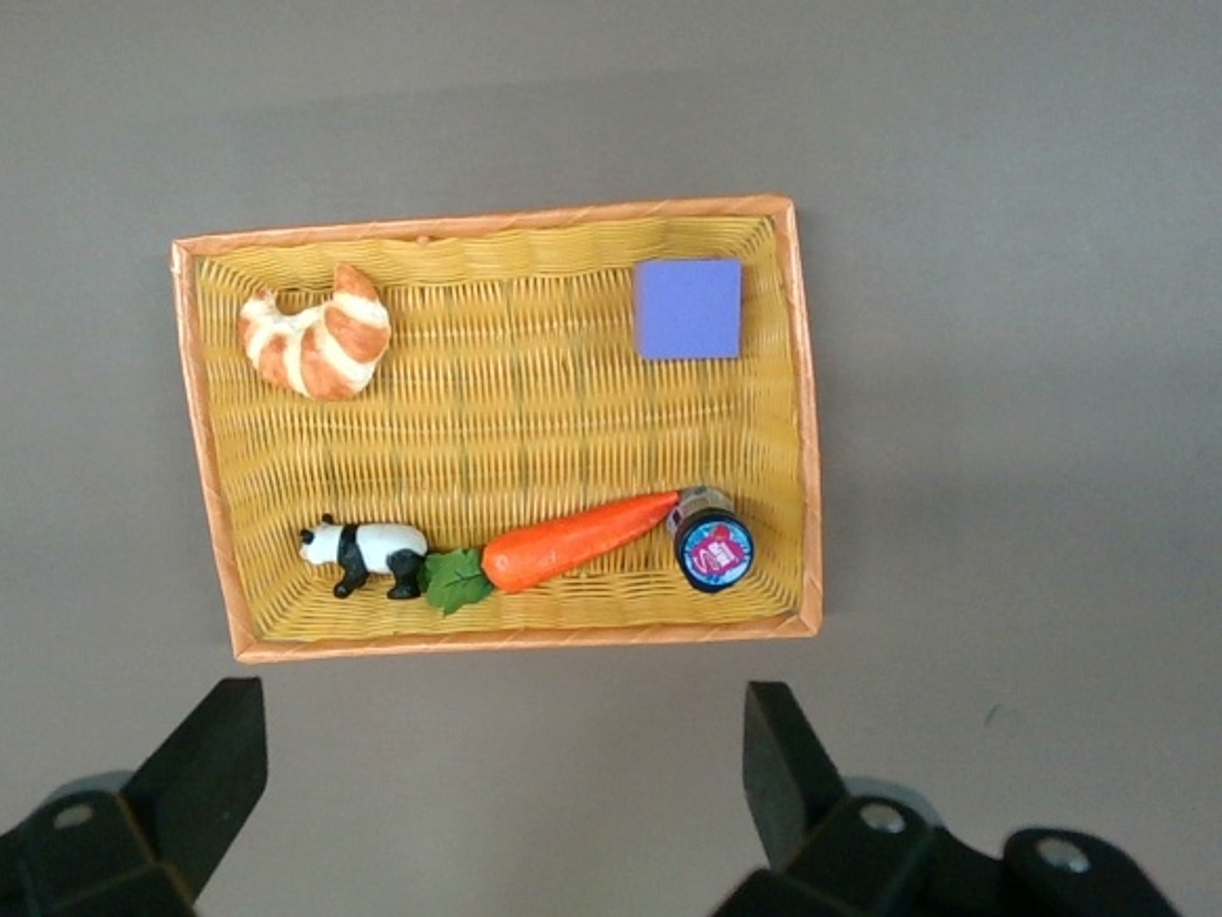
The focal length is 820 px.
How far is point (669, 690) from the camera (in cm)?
61.4
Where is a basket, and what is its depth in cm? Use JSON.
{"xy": [514, 411], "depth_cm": 58.5}
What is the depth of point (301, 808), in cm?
63.7
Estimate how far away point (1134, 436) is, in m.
0.58
